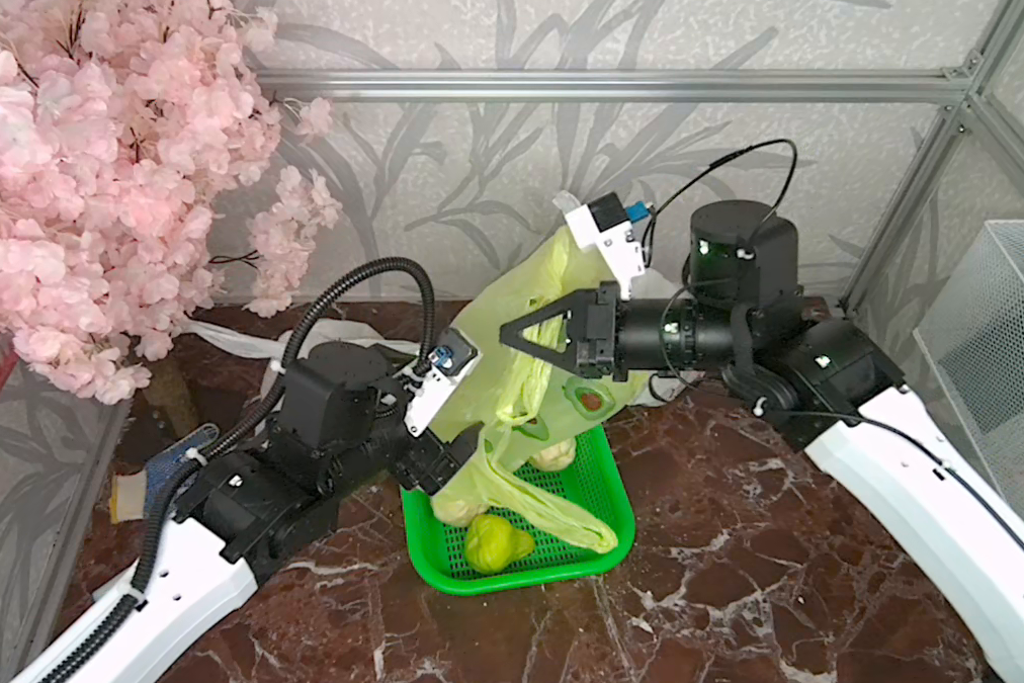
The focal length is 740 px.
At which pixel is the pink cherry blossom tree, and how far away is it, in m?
(38, 154), 0.547 m
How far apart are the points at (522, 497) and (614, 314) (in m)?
0.255
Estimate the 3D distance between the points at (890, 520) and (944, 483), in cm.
4.2
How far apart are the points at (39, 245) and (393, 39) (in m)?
0.536
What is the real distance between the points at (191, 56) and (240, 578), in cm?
50.0
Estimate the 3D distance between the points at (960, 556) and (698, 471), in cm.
59.4
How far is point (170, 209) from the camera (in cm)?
73.0
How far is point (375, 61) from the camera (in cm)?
96.3
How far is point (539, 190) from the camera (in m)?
1.121
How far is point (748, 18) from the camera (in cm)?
92.3
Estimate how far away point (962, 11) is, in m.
0.914
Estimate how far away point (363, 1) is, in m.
0.904
